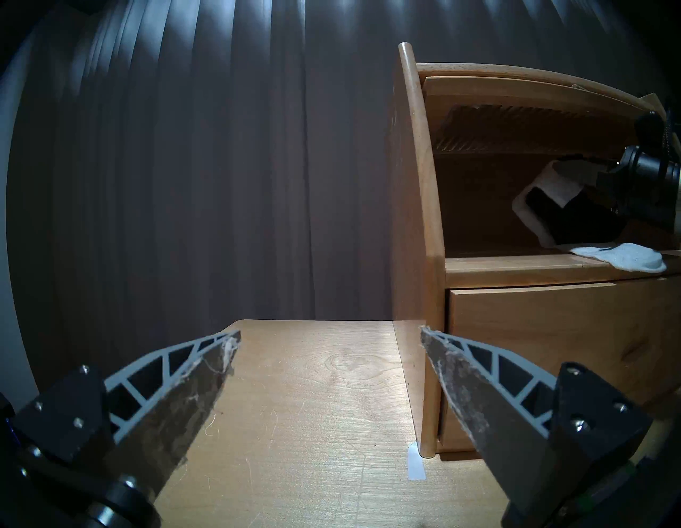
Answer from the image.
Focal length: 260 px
> Is it the case that point <428, 107> is closer to the camera than point <253, 185>? Answer yes or no.
Yes
> I'm trying to figure out if point <275, 445> or point <294, 75> is closer to the camera. Which? Reply in plain English.
Out of point <275, 445> and point <294, 75>, closest to the camera is point <275, 445>.
> What distance is point <285, 9> from the camera at? Report lengths in centimetres. Reply in plain English.
From where the picture was taken, point <285, 9> is about 98.5 cm away.
